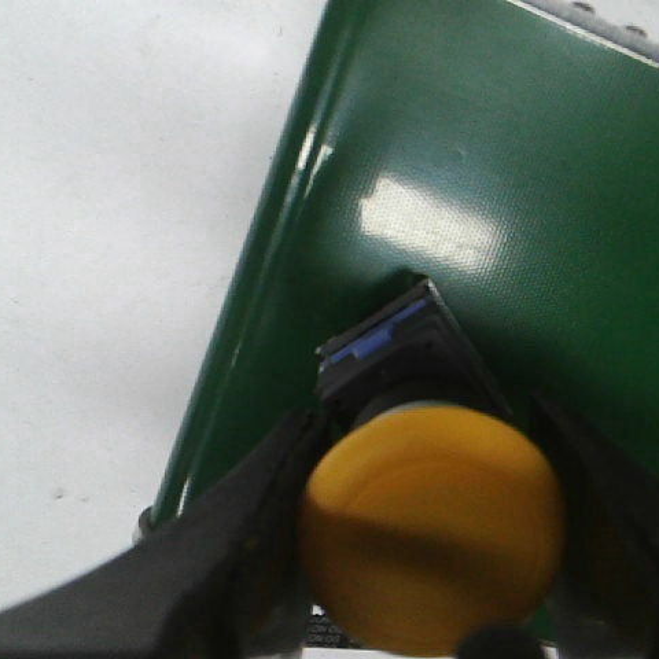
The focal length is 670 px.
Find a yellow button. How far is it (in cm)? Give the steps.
Location: (433, 508)
Edge pixels: (299, 531), (563, 531)
Span in the image = 563 - 299 = 264 px
Physical span ≈ 3.7 cm
Distance = focal length × physical span / span in the image = 670 × 3.7 / 264 = 9.4 cm
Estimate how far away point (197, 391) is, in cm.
16.9
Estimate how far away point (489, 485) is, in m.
0.093
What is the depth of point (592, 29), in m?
0.161
